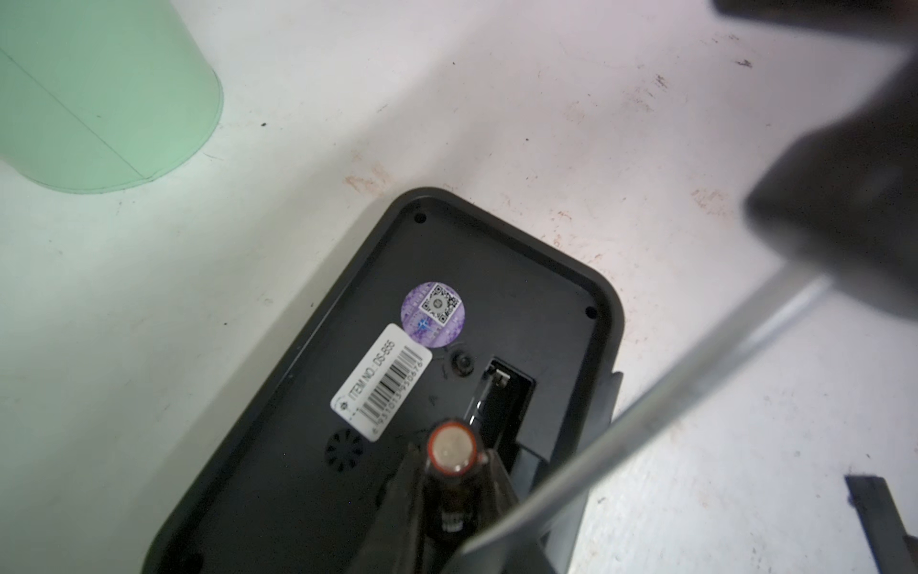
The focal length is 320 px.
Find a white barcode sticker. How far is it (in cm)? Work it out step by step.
Pixel: (371, 395)
Opposite edges: (358, 364), (404, 398)
Apparent size = sqrt((404 - 358)^2 + (398 - 364)^2) = 57 px
True size: about 2.1 cm
Distance from the camera = focal length * true size / apparent size = 320 * 2.1 / 57 = 11.8 cm
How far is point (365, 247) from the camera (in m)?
0.135
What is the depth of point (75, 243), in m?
0.150
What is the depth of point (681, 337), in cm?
16.2
